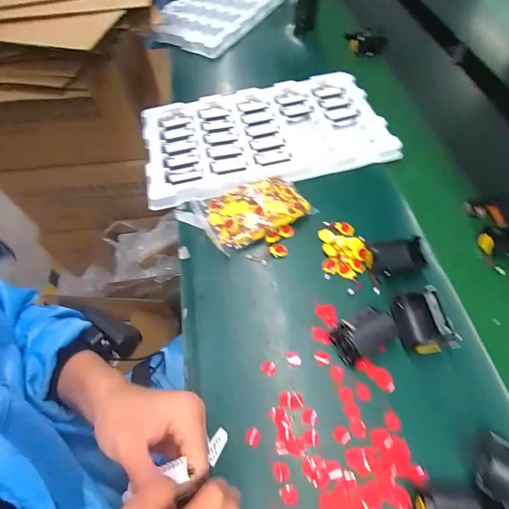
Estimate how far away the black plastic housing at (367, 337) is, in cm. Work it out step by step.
Edges: (335, 350), (393, 317)
Real size ~ 8.0 cm
Size in pixels = sqrt((393 - 335)**2 + (350 - 317)**2) = 67 px
Focal length ~ 320 px
Depth = focal length * real size / size in pixels = 320 * 8.0 / 67 = 38.2 cm
